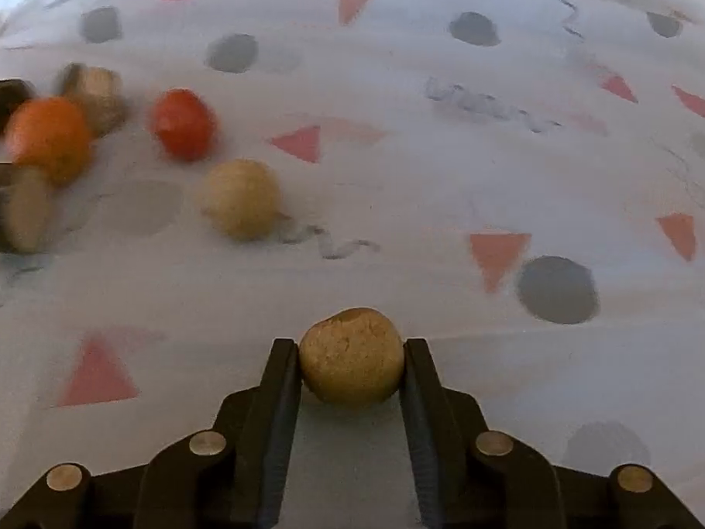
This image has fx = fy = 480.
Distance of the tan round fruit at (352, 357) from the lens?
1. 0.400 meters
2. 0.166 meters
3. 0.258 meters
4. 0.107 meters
4. 0.107 meters
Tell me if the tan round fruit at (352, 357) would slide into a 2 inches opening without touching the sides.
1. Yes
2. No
1. Yes
